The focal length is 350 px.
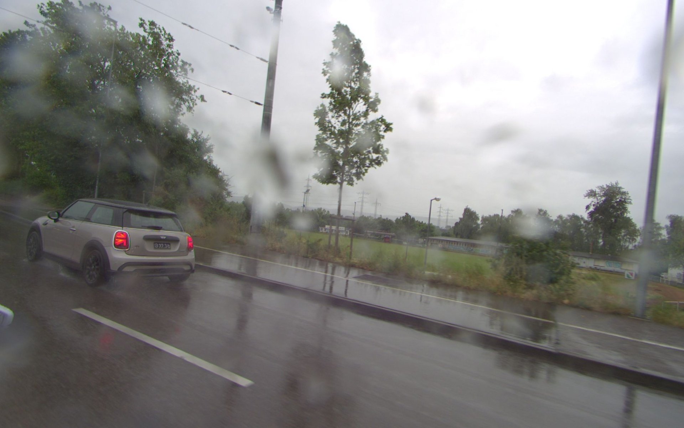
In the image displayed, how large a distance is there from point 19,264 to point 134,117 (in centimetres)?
1579

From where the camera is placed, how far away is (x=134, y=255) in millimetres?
5493

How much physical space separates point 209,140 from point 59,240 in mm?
22306

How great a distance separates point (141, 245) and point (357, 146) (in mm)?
8021

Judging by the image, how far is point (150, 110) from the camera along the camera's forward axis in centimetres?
2181

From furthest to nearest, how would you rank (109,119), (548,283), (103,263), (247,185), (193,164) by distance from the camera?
(193,164), (109,119), (247,185), (548,283), (103,263)

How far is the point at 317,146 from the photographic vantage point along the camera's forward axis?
12.2m

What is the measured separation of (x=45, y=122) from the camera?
24259 millimetres

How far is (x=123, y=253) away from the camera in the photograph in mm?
5429

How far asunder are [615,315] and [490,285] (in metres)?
2.83

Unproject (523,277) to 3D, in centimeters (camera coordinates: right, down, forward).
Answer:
(522, 151, 1022)

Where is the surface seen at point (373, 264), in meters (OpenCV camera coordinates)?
(0.99, 1.30, 11.67)

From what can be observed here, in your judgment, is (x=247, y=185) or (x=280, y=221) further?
(x=280, y=221)

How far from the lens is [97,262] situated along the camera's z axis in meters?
5.60

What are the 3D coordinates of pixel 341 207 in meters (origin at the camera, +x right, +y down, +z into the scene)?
(-0.09, -0.60, 13.35)

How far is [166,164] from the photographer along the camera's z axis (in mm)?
21891

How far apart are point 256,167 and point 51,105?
19898mm

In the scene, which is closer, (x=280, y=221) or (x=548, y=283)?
(x=548, y=283)

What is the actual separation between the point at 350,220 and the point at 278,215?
35.4 feet

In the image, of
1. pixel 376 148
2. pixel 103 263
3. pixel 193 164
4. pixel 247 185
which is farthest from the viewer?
pixel 193 164

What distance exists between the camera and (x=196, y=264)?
20.7ft

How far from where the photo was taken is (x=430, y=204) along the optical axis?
20.9m

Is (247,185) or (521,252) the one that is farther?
(247,185)
